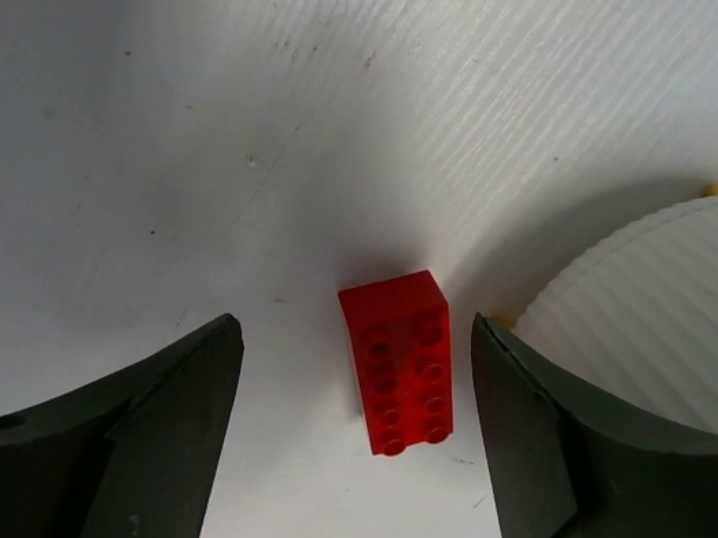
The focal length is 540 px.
Comparing the white dish at 678,324 with the red brick at 397,361, the nearer to the camera is the white dish.
From the viewpoint of this photo, the tabletop at 144,106 is 13 centimeters away.
The real width of the red brick at 397,361 is roughly 3 centimeters.
